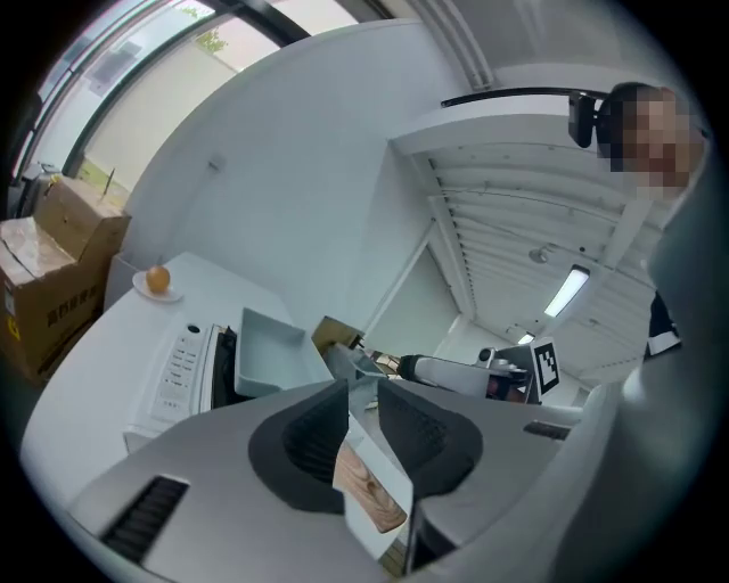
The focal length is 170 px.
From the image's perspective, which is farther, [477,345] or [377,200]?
[477,345]

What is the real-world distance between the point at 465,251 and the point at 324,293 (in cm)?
244.4

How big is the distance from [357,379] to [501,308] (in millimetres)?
3925

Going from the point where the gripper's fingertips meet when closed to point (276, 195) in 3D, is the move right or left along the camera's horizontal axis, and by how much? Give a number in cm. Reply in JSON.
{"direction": "left", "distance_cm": 59.6}

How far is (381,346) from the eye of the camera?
272.2 centimetres

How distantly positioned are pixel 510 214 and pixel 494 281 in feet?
5.615

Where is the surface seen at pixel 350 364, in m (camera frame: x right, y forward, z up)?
(-0.123, 1.388, -0.626)

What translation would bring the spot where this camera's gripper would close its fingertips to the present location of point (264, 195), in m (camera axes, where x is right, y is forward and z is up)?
(-0.657, 0.830, 0.679)

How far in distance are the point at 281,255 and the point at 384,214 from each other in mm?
1014

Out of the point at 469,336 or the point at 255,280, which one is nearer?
the point at 255,280

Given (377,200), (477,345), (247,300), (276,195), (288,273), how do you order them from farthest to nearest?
(477,345) > (377,200) > (288,273) > (276,195) > (247,300)

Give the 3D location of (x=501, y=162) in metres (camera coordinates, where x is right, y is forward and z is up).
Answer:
(1.191, 1.043, 1.126)

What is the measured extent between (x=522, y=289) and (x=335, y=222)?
3151 millimetres

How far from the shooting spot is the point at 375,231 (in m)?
1.583

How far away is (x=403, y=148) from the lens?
1.292 m

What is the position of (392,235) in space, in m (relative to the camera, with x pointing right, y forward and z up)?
(0.290, 1.738, 0.591)

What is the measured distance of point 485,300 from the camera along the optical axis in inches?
144.41

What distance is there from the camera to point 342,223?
4.433 feet

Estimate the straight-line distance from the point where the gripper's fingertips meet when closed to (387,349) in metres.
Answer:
2.962

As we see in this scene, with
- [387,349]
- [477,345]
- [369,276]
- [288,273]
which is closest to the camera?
[288,273]

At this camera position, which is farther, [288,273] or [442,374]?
[288,273]

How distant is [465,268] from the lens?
9.977ft

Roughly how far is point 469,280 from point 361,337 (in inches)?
113.49

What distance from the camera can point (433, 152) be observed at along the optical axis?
54.73 inches

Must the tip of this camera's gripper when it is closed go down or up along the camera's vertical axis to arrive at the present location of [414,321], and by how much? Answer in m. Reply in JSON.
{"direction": "down", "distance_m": 0.512}

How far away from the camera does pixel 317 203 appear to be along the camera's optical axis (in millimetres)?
1168

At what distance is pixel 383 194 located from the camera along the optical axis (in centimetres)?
147.7
